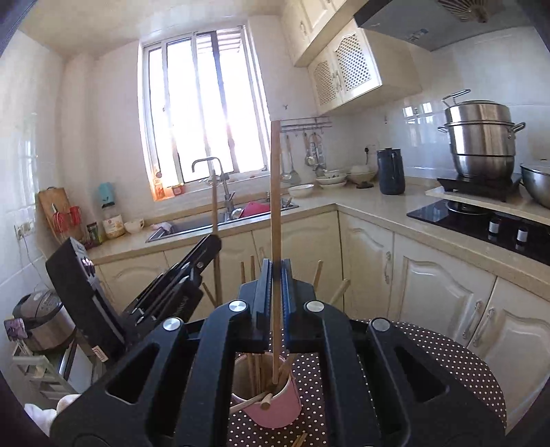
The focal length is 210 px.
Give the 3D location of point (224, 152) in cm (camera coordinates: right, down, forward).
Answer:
(-37.1, -43.2, 147.7)

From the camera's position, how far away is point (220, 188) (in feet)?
4.566

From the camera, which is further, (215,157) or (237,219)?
(215,157)

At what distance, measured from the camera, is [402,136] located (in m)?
1.100

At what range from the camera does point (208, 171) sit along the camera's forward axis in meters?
1.454

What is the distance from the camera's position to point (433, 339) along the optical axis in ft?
0.809

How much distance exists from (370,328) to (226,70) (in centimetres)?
177.7

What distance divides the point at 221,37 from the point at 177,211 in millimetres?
1473

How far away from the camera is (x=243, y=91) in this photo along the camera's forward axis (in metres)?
1.418

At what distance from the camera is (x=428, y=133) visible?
0.896m

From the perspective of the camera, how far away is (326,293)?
1.089m

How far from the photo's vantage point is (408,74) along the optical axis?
0.768 meters

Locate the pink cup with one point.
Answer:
[278, 405]

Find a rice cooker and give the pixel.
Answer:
[41, 319]

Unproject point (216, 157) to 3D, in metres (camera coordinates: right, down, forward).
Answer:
(-0.365, -0.330, 1.232)

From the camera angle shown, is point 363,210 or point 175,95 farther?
point 175,95

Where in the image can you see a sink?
(220,220)

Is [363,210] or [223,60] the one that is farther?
[223,60]

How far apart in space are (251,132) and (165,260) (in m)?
1.079

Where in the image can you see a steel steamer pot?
(481, 137)

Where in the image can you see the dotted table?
(459, 364)

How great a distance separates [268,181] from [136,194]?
958 mm

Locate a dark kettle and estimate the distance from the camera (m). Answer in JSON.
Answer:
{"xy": [390, 171], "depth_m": 0.906}
